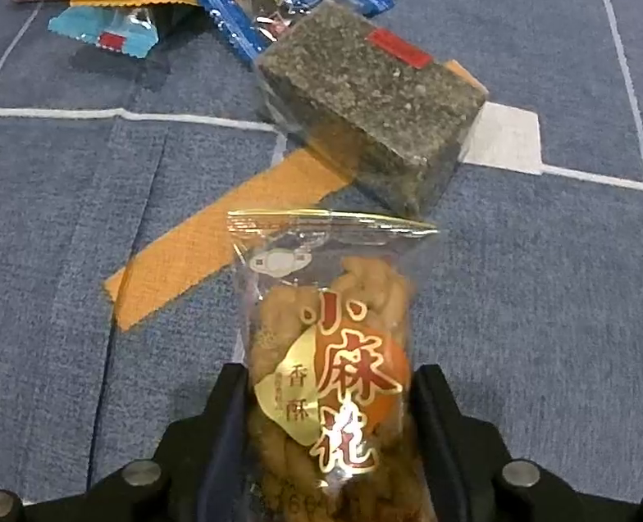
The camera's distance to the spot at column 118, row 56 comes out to 16.3 cm.
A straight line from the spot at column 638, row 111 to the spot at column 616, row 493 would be 13.3 cm long.
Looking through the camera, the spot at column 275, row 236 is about 12.9 cm away.
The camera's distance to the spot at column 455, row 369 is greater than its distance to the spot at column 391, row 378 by 2.2 cm.
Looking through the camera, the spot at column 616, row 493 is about 11.5 cm away.
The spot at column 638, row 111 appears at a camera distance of 15.5 cm.
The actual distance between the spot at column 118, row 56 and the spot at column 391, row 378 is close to 14.5 cm.
